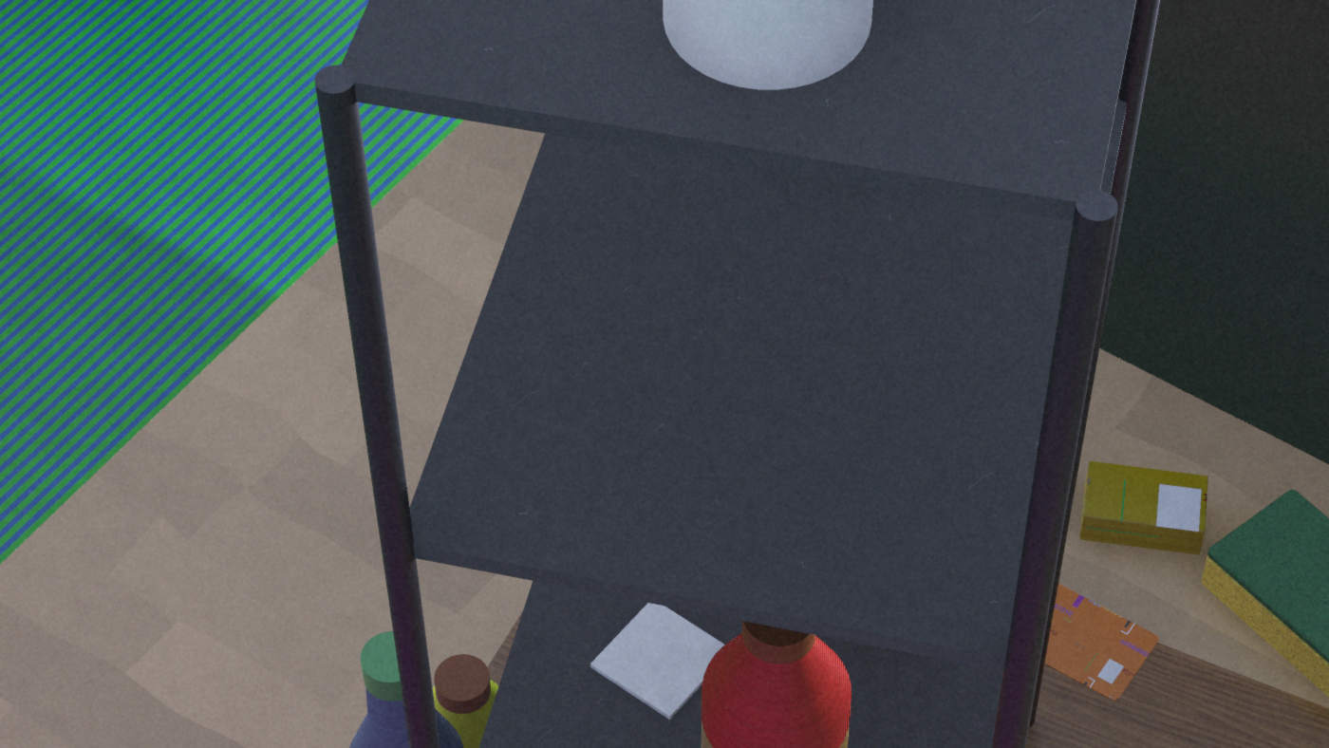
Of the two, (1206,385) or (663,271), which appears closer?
(663,271)

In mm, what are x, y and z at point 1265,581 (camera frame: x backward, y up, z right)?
(-1665, -120, 349)

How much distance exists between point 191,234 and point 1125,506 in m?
1.311

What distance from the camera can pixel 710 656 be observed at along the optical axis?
53.68 inches

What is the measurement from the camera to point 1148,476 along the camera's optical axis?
67.97 inches

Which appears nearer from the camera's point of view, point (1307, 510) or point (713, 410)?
point (713, 410)

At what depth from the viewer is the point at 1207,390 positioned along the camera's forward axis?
6.592 ft

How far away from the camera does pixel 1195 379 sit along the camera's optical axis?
2.009m

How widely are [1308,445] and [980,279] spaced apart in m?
0.862

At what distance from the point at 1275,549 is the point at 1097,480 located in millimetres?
114

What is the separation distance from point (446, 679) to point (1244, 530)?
19.17 inches

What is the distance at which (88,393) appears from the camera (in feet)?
8.709

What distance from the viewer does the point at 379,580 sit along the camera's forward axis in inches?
67.41

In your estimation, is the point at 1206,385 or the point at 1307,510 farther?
the point at 1206,385

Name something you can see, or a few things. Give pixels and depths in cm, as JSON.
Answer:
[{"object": "card", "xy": [1095, 645], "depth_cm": 167.8}]

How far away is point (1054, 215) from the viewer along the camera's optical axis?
880 mm

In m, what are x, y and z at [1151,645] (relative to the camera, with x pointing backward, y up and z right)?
(-1.678, -0.159, 0.285)

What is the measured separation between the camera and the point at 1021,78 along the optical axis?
90.7 centimetres
